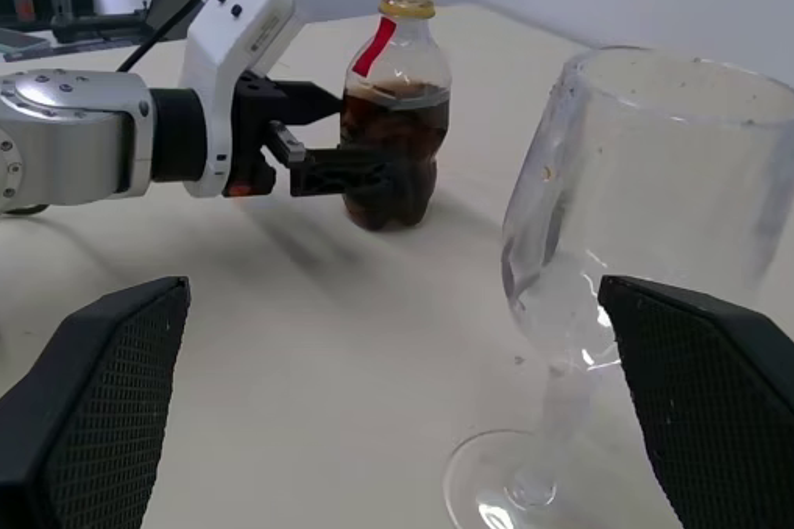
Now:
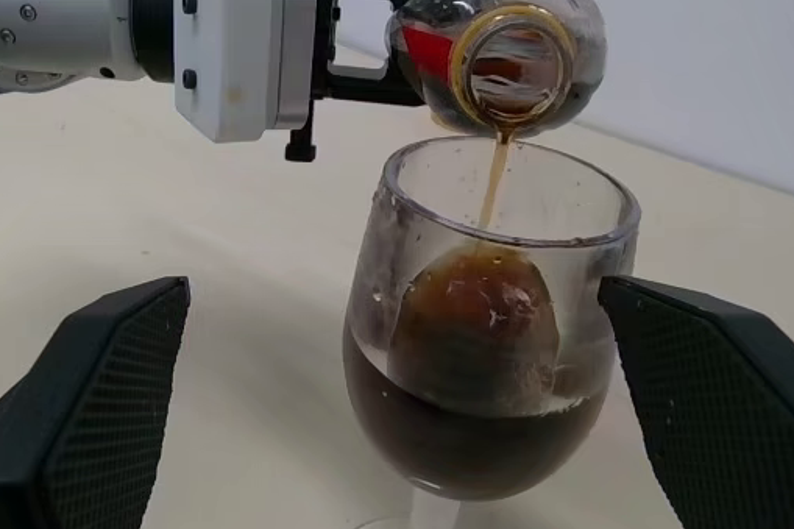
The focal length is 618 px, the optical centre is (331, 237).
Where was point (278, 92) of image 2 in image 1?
moved
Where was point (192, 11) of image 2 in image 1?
moved
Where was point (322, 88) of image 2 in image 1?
moved
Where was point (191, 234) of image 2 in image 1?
hidden
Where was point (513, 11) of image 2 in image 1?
moved
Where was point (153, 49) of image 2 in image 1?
moved
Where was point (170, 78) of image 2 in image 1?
moved
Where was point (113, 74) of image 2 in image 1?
moved
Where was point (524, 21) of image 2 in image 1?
moved
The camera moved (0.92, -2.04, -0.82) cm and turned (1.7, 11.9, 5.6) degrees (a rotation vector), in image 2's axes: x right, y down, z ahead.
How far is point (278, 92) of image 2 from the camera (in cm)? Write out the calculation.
Same point in image 1: it moved, so can't triangulate
Estimated depth ~ 19.4 cm
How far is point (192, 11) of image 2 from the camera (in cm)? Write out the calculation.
Same point in image 1: it moved, so can't triangulate
Estimated depth ~ 18.8 cm
